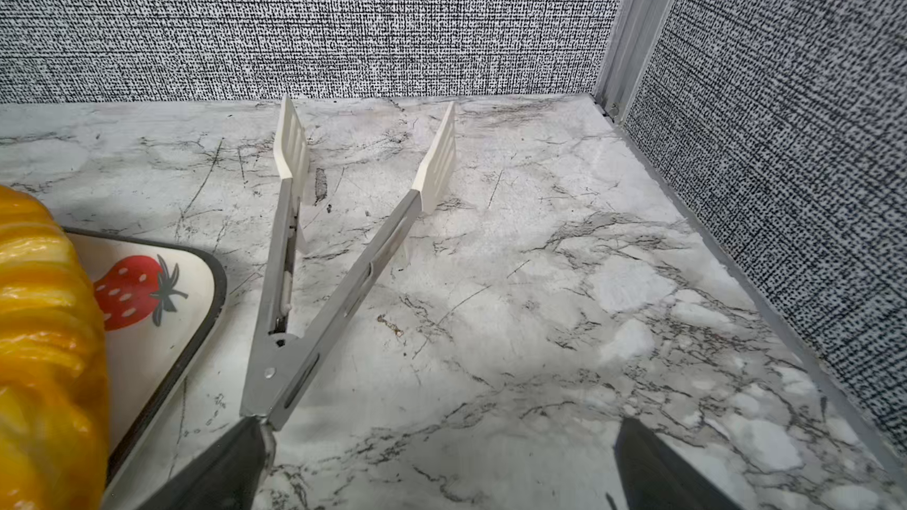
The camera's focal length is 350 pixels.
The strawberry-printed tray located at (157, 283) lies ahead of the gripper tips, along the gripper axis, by 12.2 centimeters.
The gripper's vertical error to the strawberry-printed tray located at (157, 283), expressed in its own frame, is 3.4 centimeters down.
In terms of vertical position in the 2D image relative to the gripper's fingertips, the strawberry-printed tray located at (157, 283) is further up.
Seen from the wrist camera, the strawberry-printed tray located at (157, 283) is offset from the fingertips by 17.2 centimeters left.
